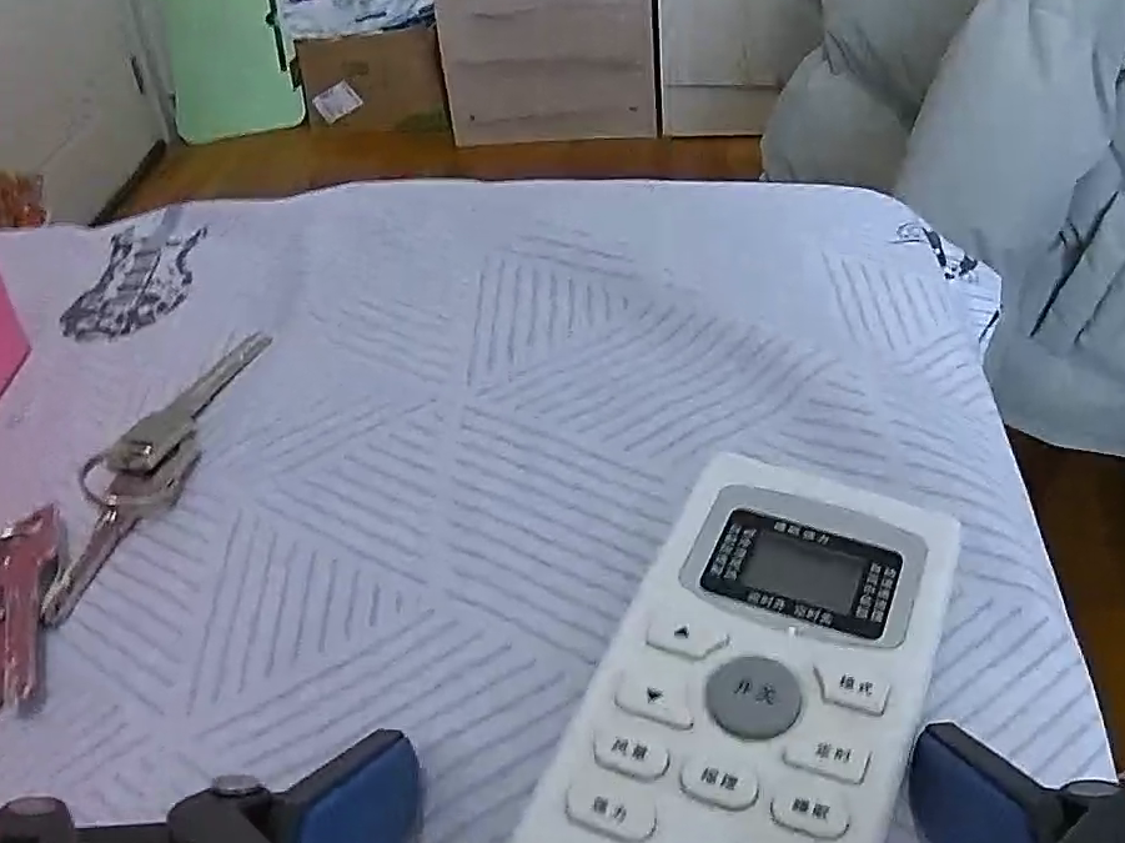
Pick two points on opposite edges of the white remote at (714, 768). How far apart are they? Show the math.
Physical size ≈ 5.2 cm
Endpoints: (571, 724), (888, 823)
Size in pixels = sqrt((888 - 571)^2 + (823 - 724)^2) = 332 px
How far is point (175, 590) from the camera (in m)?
0.185
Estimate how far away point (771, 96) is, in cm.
176.8
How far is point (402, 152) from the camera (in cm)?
188.8
